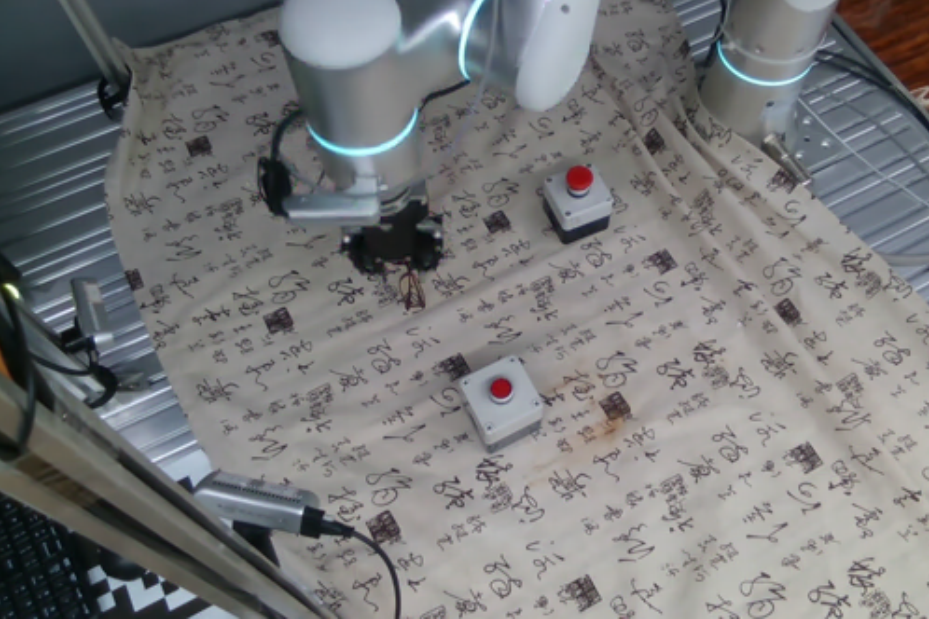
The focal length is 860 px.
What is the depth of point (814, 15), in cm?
98.2
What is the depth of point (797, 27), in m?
0.992
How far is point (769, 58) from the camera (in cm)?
104.0
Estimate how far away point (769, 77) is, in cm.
106.9
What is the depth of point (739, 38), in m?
1.043
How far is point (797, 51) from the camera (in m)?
1.030
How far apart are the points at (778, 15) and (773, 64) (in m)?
0.077
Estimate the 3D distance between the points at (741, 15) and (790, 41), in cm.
6.5
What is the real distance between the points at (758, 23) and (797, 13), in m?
0.048
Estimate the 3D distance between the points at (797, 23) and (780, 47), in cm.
4.0
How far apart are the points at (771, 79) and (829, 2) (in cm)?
12.3
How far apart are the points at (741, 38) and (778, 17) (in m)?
0.064
